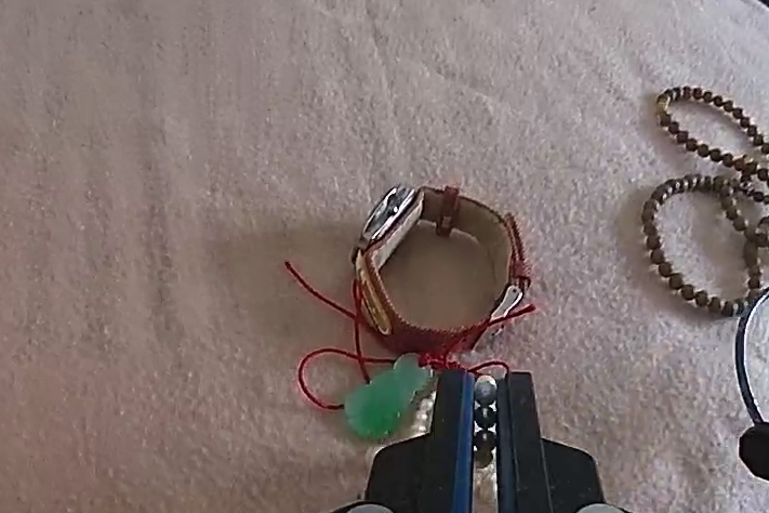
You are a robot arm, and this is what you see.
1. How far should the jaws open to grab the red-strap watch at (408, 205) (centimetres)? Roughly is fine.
Roughly 6 centimetres
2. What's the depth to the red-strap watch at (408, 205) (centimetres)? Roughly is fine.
Roughly 22 centimetres
